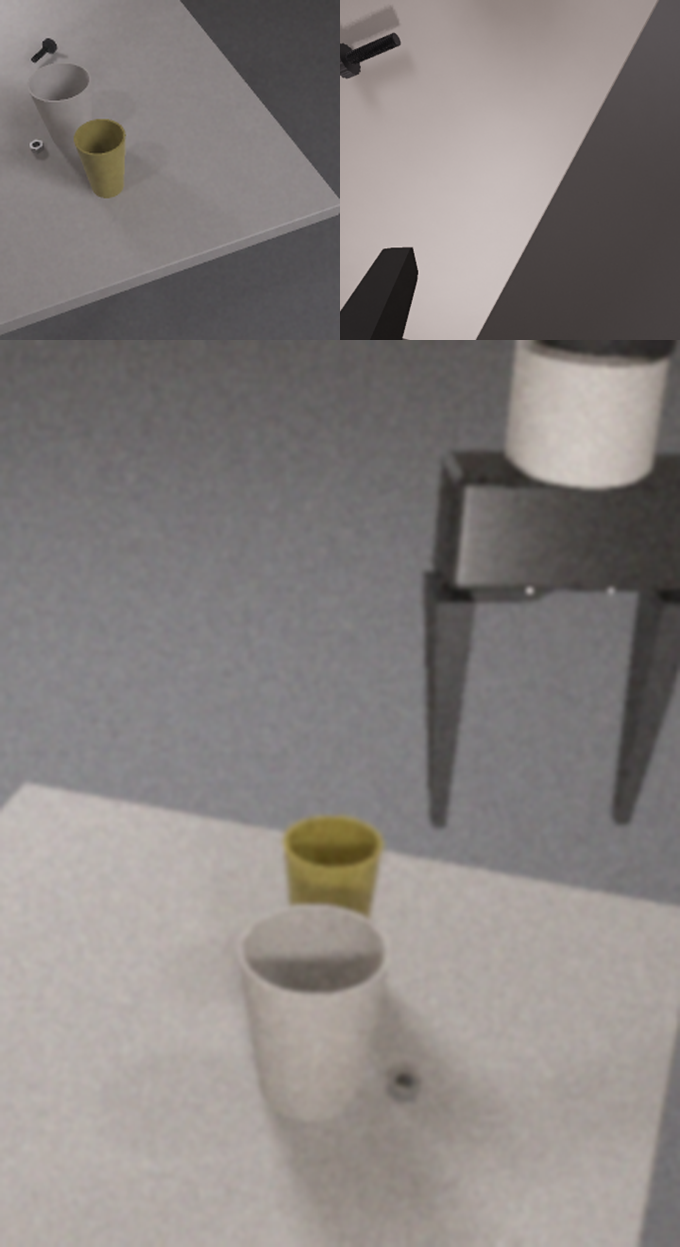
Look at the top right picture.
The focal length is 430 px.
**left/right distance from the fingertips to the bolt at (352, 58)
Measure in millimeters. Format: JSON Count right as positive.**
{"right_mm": -166}

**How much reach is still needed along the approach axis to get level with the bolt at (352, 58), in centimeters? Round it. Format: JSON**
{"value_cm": 29}

